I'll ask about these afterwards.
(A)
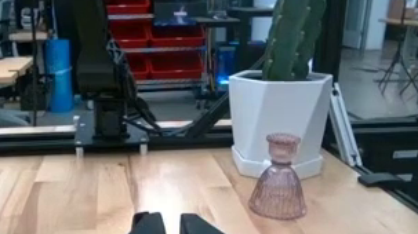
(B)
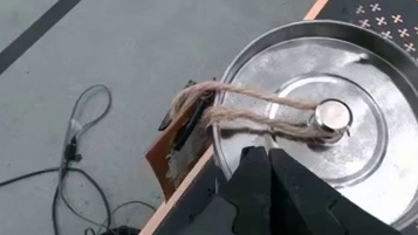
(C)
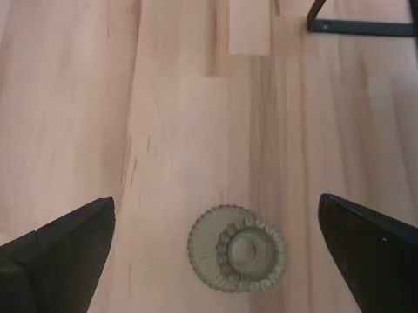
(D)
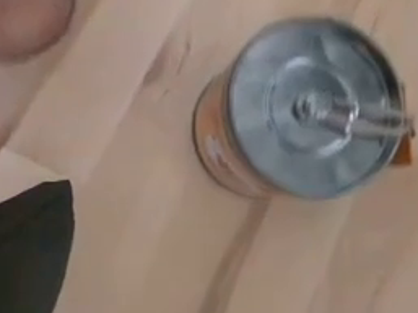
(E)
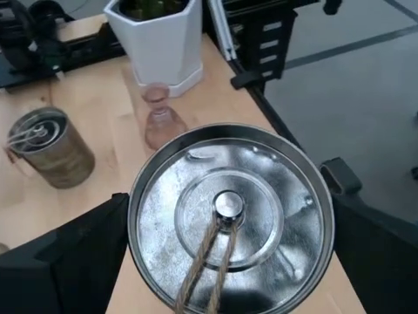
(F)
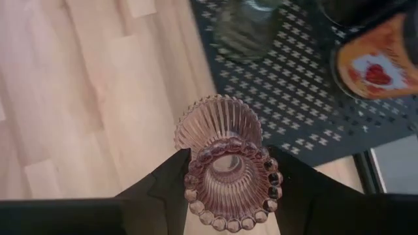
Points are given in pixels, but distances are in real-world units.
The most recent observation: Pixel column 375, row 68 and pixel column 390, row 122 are 0.3 feet apart.
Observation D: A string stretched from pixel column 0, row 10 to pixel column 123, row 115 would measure 0.3 feet.
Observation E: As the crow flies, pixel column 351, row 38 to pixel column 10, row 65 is 6.7 feet.
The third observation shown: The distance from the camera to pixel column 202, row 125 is 0.9 feet.
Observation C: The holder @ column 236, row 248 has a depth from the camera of 0.5 feet.
